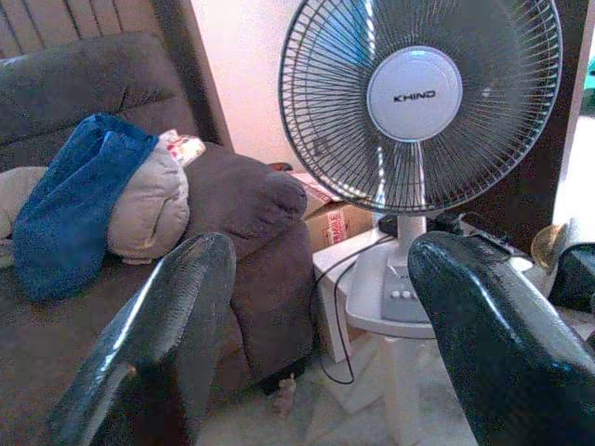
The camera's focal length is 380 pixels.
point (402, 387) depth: 28.3 inches
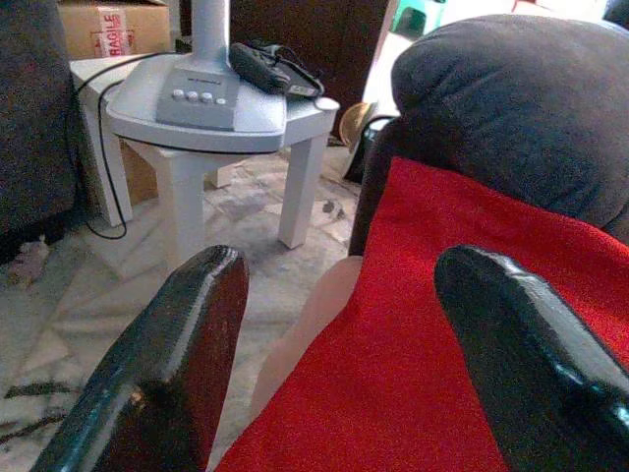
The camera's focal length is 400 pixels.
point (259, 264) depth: 34.0 inches
